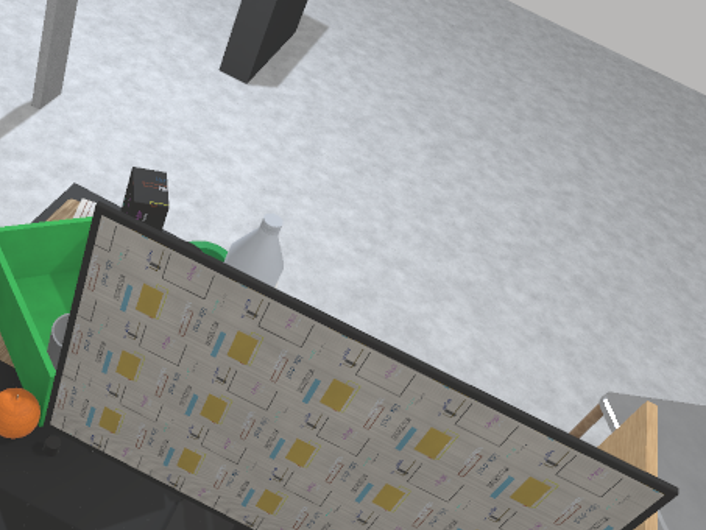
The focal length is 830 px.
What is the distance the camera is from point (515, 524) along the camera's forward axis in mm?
901

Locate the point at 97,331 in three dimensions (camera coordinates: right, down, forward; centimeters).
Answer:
(-28.3, 7.3, 89.0)

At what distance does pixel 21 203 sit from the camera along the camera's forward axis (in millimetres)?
2473

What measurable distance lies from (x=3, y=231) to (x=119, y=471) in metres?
0.417

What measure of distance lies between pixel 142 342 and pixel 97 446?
219 millimetres

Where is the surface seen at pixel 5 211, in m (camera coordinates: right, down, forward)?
(-1.059, -0.168, 2.423)

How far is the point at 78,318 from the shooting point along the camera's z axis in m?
0.886

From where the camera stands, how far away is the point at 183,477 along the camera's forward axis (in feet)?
3.296

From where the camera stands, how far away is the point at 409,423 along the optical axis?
85.4 centimetres

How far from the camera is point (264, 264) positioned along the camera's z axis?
1.220 m

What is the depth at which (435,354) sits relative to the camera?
2.733m

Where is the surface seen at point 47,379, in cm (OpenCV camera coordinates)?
(-42.0, 15.8, 109.3)

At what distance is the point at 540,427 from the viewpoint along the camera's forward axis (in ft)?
2.676

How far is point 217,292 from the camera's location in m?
0.815
